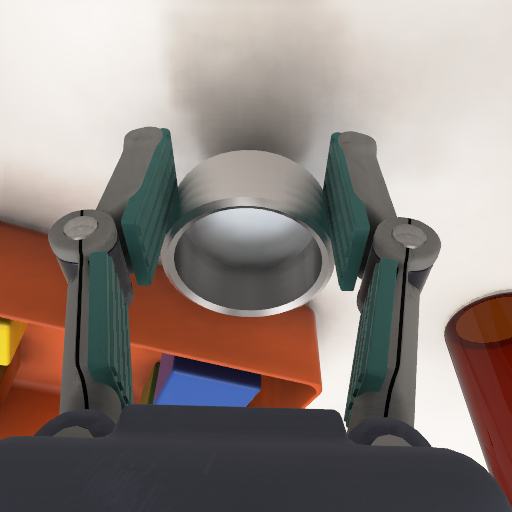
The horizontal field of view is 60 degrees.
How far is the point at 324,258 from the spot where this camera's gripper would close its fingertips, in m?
0.033

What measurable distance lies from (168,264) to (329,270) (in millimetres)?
52

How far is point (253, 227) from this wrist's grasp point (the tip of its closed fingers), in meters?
0.028

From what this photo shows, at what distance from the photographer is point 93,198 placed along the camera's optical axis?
19.4cm

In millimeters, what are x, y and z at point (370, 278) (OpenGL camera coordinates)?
(28, -5, -108)

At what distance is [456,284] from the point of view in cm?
23.2

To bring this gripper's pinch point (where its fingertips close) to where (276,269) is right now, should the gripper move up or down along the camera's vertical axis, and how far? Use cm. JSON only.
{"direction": "down", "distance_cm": 2.6}

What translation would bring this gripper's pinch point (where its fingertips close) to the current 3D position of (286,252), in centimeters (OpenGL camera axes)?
(1.4, -2.0, -3.4)

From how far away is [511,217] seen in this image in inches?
7.81

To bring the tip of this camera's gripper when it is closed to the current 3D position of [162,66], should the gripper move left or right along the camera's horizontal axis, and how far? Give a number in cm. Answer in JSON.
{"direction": "left", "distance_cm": 3.0}

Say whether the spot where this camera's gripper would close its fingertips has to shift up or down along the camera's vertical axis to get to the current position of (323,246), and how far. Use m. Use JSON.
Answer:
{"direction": "down", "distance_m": 0.018}

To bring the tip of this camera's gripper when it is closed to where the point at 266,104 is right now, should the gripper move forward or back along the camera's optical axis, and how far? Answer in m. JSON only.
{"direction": "forward", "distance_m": 0.027}

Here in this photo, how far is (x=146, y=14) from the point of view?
14.0cm

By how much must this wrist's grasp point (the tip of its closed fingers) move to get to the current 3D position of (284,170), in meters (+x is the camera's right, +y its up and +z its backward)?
(0.011, 0.006, -0.002)

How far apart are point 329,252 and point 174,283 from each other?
5.3 centimetres

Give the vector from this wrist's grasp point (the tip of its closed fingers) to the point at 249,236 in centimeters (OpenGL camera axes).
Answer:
(0.0, -1.4, -2.9)

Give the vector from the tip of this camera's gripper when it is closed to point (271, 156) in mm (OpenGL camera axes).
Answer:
(7, 11, -5)

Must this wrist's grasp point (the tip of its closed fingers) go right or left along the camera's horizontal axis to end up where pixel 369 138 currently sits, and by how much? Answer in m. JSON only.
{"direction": "right", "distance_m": 0.036}

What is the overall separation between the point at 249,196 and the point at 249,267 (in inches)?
2.19

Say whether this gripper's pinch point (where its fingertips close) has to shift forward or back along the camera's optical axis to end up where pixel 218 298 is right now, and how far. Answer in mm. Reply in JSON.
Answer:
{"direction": "forward", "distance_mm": 27}
